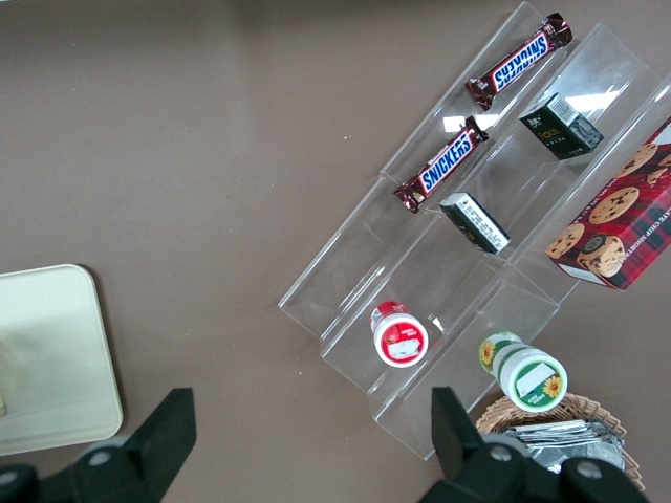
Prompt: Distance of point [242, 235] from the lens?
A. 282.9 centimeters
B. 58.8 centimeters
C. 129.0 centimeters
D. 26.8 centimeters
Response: B

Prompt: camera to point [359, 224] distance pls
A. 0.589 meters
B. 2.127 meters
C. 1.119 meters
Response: A

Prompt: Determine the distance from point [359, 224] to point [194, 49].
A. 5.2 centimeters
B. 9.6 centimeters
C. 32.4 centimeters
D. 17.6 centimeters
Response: C

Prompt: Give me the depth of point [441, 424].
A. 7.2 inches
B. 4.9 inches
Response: B

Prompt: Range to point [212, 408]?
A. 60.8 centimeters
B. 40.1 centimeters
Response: A

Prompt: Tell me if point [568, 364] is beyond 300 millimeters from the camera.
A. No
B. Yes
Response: B

